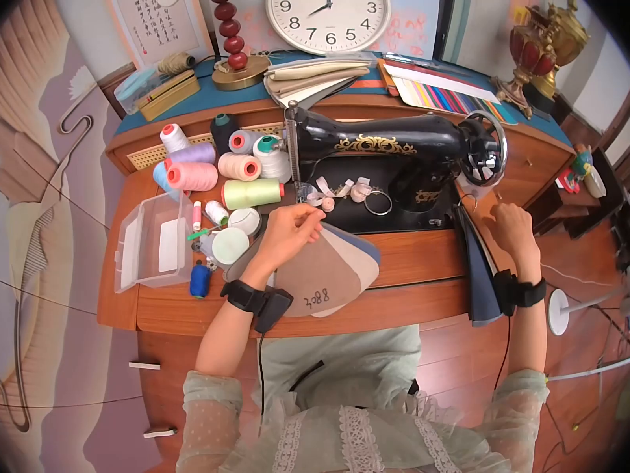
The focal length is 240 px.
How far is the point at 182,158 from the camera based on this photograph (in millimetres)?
405

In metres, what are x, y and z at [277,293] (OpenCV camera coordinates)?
(-0.051, 0.079, 0.325)

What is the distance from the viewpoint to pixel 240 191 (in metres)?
0.402

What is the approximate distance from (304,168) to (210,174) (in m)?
0.192

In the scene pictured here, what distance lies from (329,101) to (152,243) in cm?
45.3

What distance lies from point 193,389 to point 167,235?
0.305m

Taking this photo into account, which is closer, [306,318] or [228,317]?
[228,317]

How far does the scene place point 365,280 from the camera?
14.75 inches

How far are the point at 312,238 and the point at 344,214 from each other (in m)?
0.142

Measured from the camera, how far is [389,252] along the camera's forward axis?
15.87 inches

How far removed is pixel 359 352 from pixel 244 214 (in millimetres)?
443

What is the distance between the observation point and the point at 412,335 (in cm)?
56.4

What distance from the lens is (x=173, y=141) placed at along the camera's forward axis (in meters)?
0.412

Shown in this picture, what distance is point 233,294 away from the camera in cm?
30.7

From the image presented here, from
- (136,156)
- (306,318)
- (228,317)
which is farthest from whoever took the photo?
(136,156)

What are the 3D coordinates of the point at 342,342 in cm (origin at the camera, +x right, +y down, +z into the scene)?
(7.6, 27.8, 59.2)

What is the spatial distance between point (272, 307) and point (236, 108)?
0.396 m

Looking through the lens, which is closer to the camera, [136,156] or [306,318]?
[306,318]

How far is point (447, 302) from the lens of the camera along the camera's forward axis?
369 mm

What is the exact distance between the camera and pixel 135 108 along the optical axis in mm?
468

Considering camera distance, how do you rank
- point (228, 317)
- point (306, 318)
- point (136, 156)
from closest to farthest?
point (228, 317) < point (306, 318) < point (136, 156)

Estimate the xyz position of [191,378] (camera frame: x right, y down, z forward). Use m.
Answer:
(-0.171, 0.198, 0.263)
